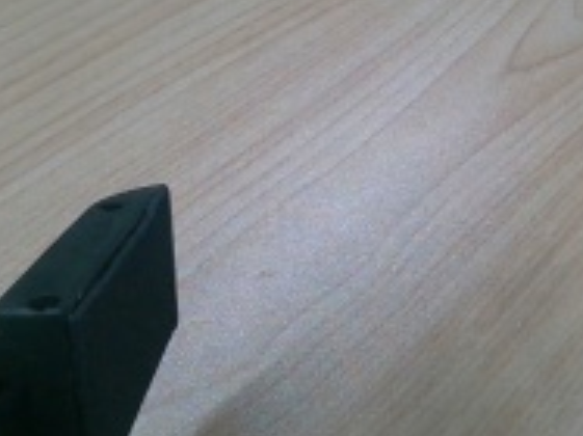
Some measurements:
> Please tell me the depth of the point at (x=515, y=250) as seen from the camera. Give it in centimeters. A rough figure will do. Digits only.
14
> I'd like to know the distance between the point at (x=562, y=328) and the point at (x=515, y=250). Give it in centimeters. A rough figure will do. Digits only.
2
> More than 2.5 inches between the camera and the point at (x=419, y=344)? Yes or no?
Yes
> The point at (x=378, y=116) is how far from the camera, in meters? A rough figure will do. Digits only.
0.16
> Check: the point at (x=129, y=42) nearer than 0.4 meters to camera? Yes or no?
Yes
